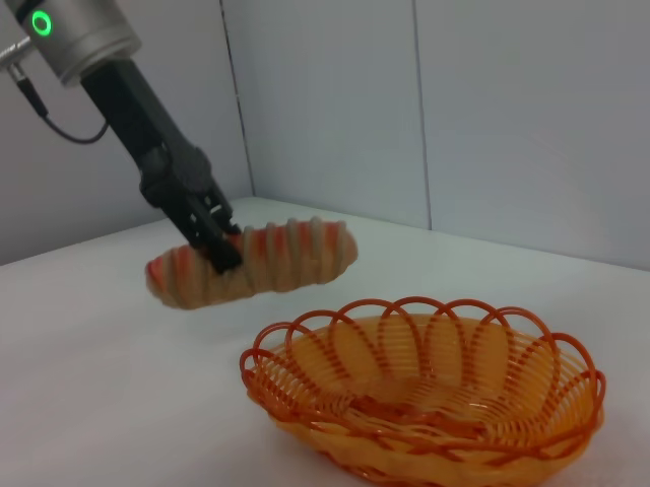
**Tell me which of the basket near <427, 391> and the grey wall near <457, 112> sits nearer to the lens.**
The basket

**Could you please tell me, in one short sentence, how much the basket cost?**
I'm afraid I can't tell the basket's price from a photo.

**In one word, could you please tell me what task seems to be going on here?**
Placing

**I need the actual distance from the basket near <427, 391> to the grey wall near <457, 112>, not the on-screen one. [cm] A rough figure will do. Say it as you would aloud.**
Thirty-four centimetres

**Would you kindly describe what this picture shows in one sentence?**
A robot arm with a black gripper holds a bread-like item with reddish and cream stripes near an orange woven basket on a white surface, with pale panelled walls behind.

